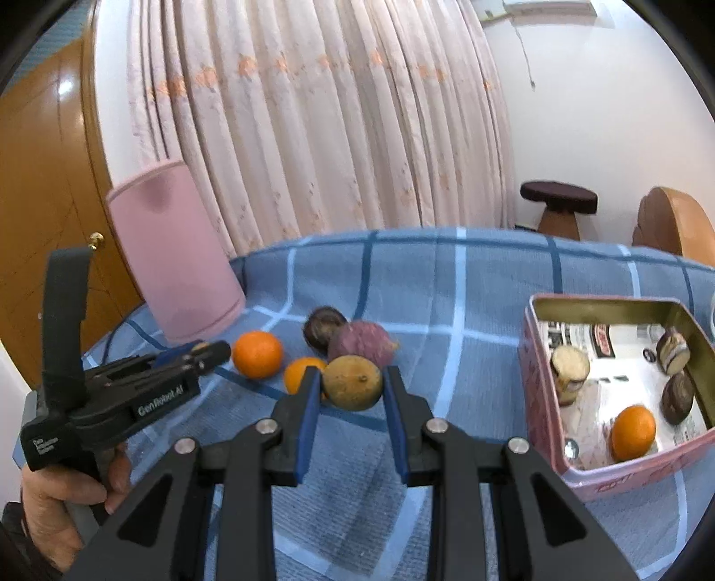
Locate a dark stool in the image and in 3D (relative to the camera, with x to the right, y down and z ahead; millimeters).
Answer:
(559, 201), at (1375, -682, 1300)

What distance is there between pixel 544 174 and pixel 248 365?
2.58 metres

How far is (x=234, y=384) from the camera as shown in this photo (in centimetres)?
23.6

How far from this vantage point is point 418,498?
0.12 m

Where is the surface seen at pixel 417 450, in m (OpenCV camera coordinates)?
(0.020, 0.042, 0.070)

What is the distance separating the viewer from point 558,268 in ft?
0.69

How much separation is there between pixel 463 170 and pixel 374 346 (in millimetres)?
1776

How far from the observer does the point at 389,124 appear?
3.453 ft

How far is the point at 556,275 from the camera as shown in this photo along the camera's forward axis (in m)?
0.21

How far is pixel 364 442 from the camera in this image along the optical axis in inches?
6.49

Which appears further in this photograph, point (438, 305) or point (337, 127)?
point (337, 127)

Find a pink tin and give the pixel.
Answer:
(532, 358)

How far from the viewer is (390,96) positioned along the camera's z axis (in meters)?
0.97

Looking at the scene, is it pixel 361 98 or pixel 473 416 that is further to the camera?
pixel 361 98

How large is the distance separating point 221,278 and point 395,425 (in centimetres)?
31.4

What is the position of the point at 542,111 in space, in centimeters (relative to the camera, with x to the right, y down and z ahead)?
(157.7, -158.4, 136.5)

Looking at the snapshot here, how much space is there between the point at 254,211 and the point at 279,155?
247 millimetres

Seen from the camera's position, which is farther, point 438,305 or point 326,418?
point 438,305

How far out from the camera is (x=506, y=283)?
23.4 centimetres
